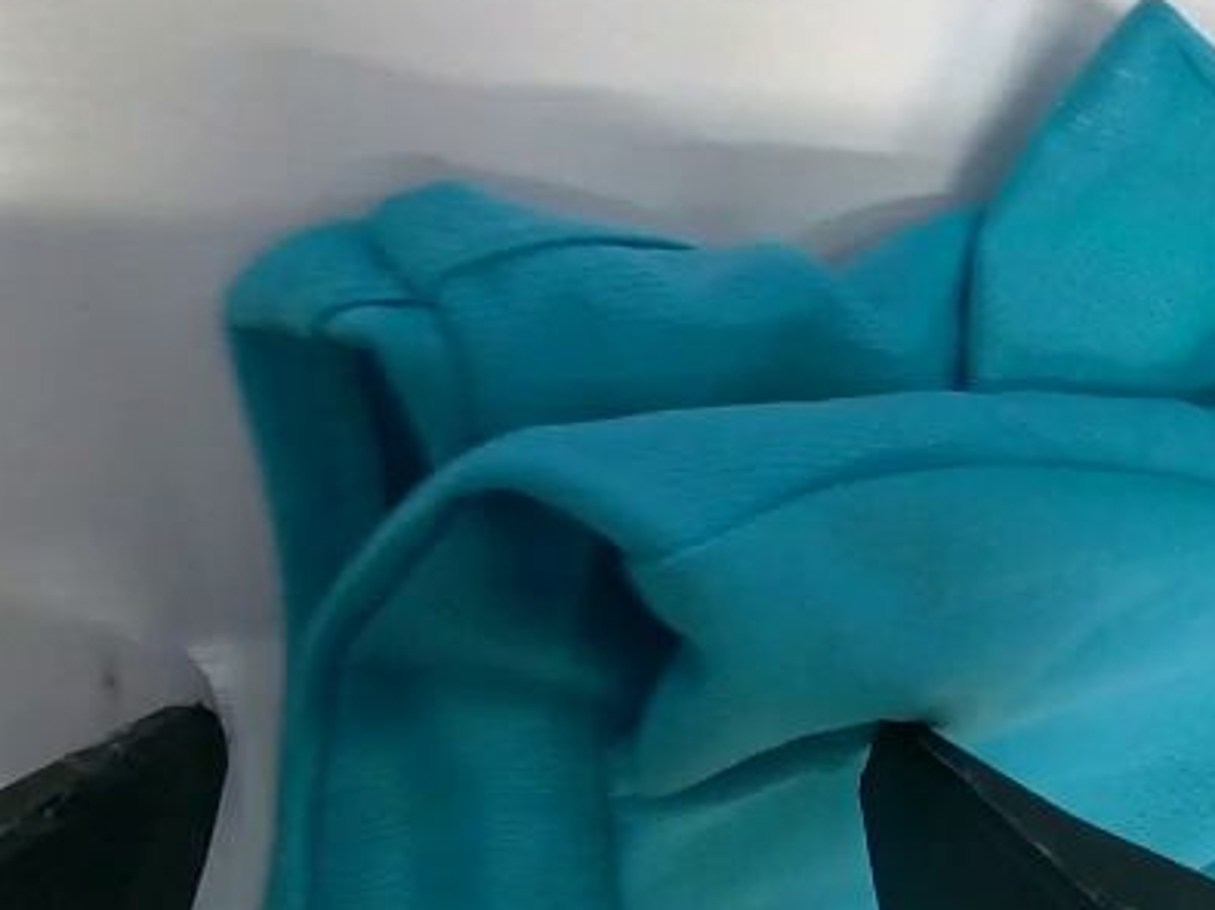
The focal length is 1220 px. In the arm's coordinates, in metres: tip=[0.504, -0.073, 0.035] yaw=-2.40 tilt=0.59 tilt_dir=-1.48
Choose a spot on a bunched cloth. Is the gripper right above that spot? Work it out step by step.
Bunched cloth: pixel (615, 812)
Going straight down, the gripper lands at: (533, 742)
Gap right in the picture ≈ 0.007 m
Gap up in the picture ≈ -0.005 m
Picture right, in the arm's axes = (cos(yaw), sin(yaw)) = (cos(-2.40), sin(-2.40)) = (-0.737, -0.675)
Picture up, in the arm's axes = (-sin(yaw), cos(yaw)) = (0.675, -0.737)
Move = gap right × picture right + gap up × picture up = 0.007 × (-0.737, -0.675) + (-0.005) × (0.675, -0.737) = (-0.009, -0.001) m
Target = tip + move = (0.504, -0.073) + (-0.009, -0.001) = (0.495, -0.074) m
Length of the move = √((-0.009)² + (-0.001)²) = 0.009 m
Lined up (within 0.02 m)? 0.009 < 0.02, so yes
